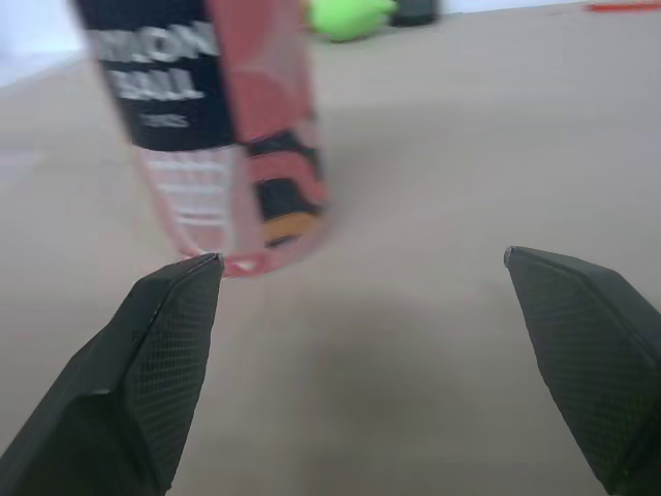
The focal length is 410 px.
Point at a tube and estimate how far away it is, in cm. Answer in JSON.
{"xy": [232, 135], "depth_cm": 12.8}
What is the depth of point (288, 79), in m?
0.131
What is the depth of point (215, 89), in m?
0.119
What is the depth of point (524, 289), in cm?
9.2
